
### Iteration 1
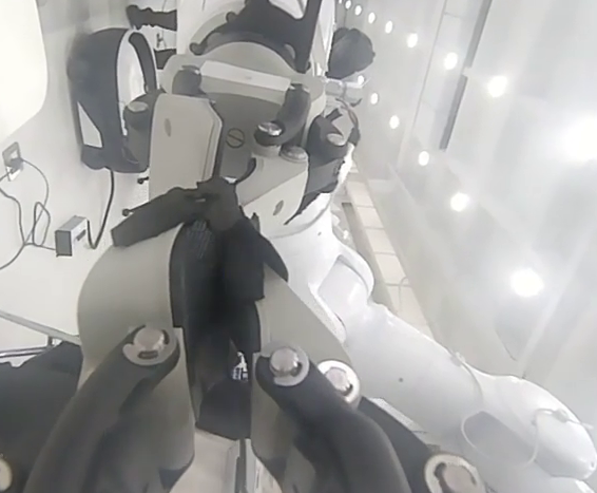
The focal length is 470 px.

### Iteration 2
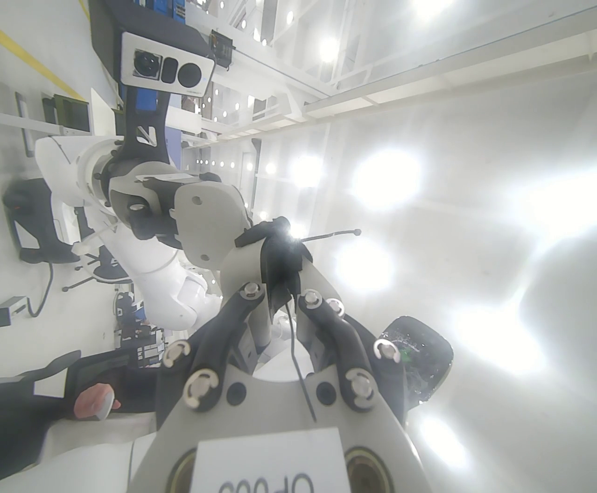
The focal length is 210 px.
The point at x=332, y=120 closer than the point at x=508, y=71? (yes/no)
no
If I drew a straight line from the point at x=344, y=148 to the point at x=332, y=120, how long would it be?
approximately 0.86 metres
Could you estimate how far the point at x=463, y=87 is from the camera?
approximately 3.59 metres
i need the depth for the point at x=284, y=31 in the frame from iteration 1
approximately 0.24 metres
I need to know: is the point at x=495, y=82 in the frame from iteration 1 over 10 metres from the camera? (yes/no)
no
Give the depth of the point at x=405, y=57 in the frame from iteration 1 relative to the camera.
approximately 6.77 metres
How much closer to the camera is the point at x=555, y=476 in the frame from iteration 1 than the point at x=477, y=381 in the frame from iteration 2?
2.92 metres
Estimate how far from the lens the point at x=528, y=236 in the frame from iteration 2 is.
approximately 3.06 metres
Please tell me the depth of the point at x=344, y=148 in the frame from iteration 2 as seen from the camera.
approximately 4.84 metres
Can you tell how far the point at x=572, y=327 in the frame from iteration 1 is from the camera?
approximately 4.86 metres
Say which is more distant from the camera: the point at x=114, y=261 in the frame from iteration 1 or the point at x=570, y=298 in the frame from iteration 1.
the point at x=570, y=298 in the frame from iteration 1
